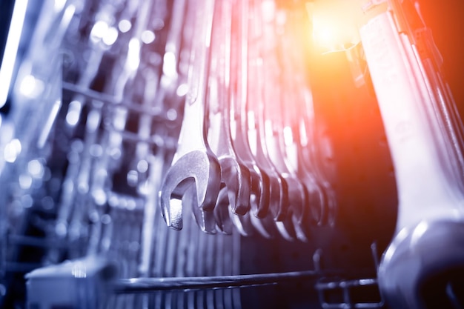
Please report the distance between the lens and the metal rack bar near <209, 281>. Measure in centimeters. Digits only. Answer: 35.1
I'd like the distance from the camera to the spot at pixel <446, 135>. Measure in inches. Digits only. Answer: 12.7
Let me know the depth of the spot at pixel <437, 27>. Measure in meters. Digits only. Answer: 0.417
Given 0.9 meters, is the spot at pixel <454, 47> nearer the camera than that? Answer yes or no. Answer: Yes
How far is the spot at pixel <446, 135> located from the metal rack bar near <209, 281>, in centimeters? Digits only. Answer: 18.8
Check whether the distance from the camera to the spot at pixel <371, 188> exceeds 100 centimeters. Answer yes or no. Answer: No
